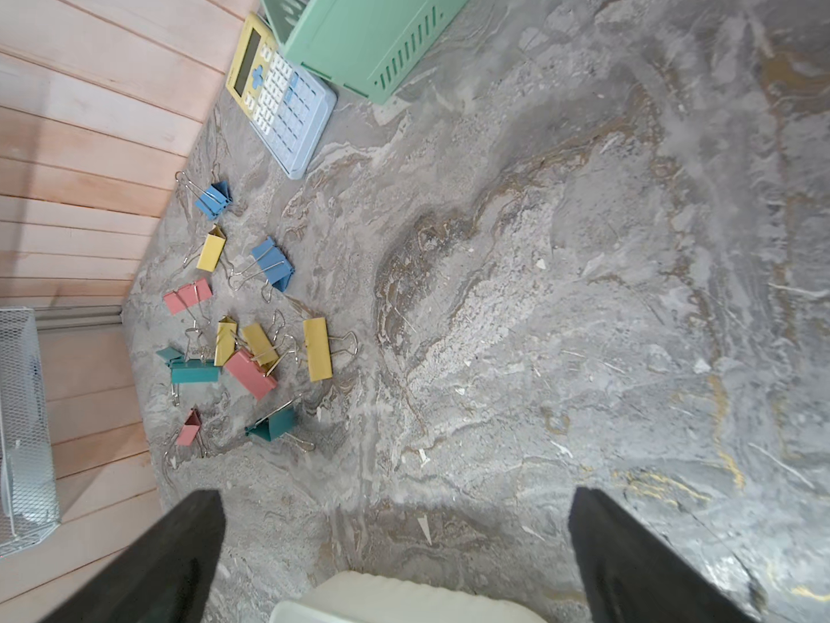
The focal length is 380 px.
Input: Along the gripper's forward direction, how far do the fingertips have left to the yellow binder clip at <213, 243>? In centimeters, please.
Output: Around 37.4 cm forward.
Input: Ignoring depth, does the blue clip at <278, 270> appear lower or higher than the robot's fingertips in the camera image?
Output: In the camera image, the blue clip at <278, 270> appears higher than the robot's fingertips.
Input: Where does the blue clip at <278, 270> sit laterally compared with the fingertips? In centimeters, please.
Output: 12.2 cm to the left or so.
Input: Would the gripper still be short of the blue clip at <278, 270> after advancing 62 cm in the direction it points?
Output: No
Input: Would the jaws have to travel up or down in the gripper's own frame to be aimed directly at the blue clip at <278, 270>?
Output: In the tool frame, pointing straight at the blue clip at <278, 270> requires the gripper to move down.
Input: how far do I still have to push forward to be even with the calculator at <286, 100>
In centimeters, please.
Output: Estimated 32.5 cm.
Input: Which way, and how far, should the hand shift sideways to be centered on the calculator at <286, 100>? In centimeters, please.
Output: Around 10.7 cm to the left.
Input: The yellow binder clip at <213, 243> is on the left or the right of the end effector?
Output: Pretty sure it's left.
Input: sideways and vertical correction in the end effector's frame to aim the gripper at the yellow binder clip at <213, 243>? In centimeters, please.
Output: Move the gripper 22.8 cm to the left and 7.2 cm down.
